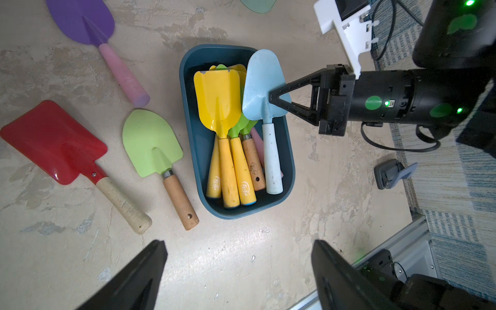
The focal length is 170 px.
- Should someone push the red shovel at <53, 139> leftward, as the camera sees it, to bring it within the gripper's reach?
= no
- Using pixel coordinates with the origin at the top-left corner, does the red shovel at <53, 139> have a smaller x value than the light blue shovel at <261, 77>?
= yes
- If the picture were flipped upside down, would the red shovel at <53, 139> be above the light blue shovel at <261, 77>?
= yes
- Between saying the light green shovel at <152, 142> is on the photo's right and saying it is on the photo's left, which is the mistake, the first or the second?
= the first
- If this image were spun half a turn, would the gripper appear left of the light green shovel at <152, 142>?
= yes
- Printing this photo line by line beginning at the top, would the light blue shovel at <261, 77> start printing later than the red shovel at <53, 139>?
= no
